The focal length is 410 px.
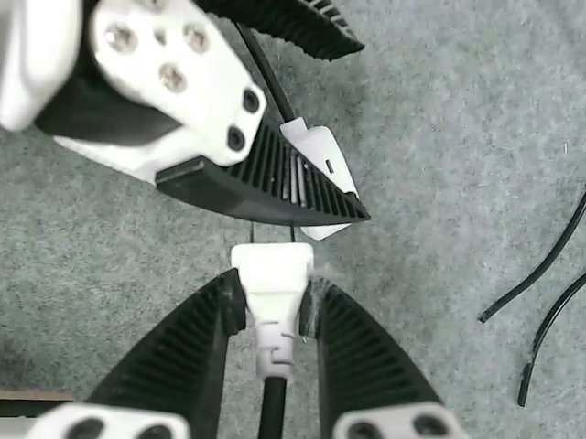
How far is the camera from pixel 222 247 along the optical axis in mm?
208

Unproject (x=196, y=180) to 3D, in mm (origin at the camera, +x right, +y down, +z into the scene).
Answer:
(-25, -9, 95)

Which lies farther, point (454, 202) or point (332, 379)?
point (454, 202)

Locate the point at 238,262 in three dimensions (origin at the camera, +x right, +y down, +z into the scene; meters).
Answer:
(-0.019, 0.013, 0.125)

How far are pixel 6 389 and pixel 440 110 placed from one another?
259 mm

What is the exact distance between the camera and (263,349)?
0.385 feet

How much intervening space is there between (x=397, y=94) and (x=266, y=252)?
139 millimetres

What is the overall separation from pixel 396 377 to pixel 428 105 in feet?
0.58

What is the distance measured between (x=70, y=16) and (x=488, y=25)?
22.9 centimetres

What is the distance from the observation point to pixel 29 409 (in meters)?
0.19

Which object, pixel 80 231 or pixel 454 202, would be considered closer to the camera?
pixel 80 231

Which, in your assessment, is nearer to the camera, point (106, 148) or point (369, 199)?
point (106, 148)

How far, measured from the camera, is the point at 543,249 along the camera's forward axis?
0.26 metres

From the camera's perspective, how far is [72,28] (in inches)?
2.64

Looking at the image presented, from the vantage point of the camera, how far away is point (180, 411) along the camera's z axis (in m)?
0.08

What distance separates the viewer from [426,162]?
231 millimetres

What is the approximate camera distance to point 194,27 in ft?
0.26
